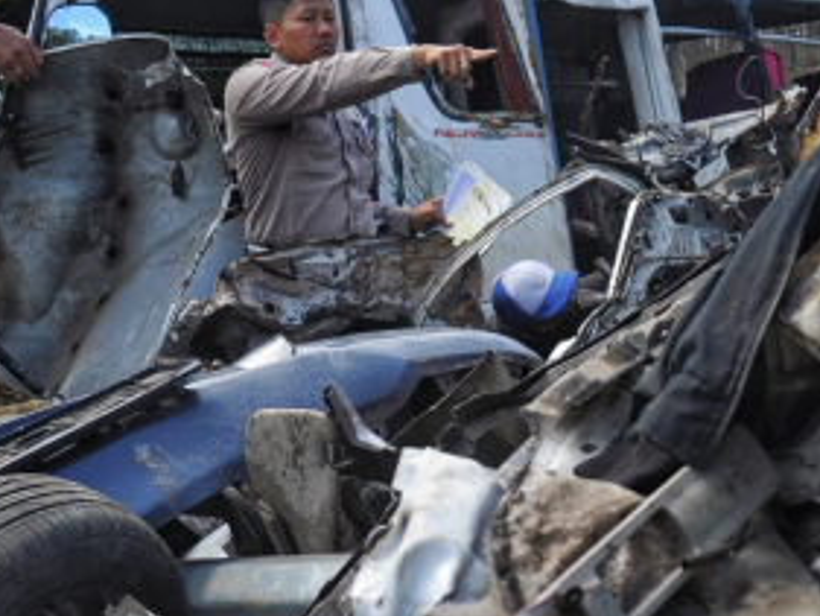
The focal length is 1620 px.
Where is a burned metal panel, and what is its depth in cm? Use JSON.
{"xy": [83, 214], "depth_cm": 398.3}
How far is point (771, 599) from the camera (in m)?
1.923
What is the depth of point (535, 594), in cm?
191.3
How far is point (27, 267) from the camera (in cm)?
397.4
